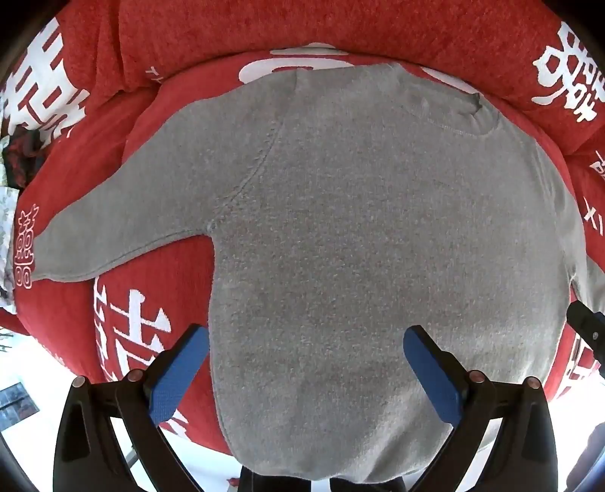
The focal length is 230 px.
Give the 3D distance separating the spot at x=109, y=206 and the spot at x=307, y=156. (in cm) roughly 23.5 cm
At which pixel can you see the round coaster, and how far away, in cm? not visible
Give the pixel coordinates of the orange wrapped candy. orange wrapped candy not visible
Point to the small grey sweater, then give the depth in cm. x=340, y=227, 17.4 cm
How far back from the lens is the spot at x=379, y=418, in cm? roughly 15.4 cm
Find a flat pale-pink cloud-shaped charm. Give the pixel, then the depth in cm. not in view
